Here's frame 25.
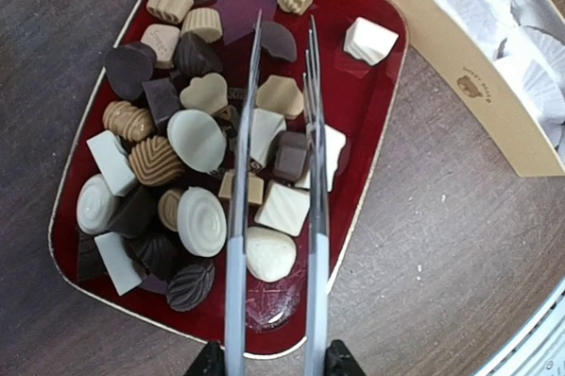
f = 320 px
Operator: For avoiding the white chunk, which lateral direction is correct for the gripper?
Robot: left
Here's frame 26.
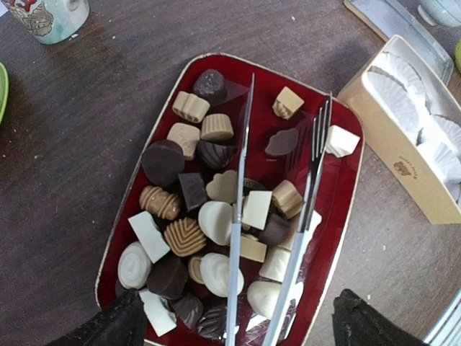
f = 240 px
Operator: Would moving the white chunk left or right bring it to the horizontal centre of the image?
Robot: right
